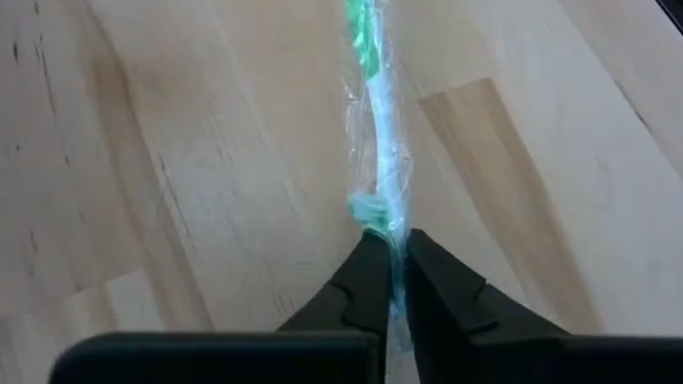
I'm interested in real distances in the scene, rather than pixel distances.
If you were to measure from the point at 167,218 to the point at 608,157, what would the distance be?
0.143 metres

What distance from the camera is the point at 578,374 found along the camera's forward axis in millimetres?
34

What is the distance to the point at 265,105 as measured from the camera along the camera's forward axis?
4.78 inches

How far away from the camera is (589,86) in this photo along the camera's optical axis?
147mm

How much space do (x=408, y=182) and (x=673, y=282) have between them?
93mm

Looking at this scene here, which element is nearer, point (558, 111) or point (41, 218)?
point (41, 218)

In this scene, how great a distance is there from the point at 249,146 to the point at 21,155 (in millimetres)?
56

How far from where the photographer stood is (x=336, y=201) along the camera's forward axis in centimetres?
11.5

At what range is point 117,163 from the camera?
109mm

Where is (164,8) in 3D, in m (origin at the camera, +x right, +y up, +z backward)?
(-0.055, 0.057, -0.126)

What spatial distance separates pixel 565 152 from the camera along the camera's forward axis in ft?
0.442

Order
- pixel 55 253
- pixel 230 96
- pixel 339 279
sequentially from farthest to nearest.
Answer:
pixel 230 96 → pixel 55 253 → pixel 339 279

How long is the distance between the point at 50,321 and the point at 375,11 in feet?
0.420

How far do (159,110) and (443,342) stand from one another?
3.81 inches

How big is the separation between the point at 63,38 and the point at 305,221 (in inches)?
3.45

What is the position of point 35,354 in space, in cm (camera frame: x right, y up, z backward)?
(-6.8, -3.6, -9.2)

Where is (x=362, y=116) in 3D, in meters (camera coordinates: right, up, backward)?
(0.007, 0.023, -0.125)

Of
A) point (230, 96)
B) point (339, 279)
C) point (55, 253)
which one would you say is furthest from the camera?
point (230, 96)

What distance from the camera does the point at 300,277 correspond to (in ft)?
0.350

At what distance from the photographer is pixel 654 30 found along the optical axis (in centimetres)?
16.4

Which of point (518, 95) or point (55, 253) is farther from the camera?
point (518, 95)

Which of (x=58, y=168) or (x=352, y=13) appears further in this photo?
(x=352, y=13)

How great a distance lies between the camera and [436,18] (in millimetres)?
144
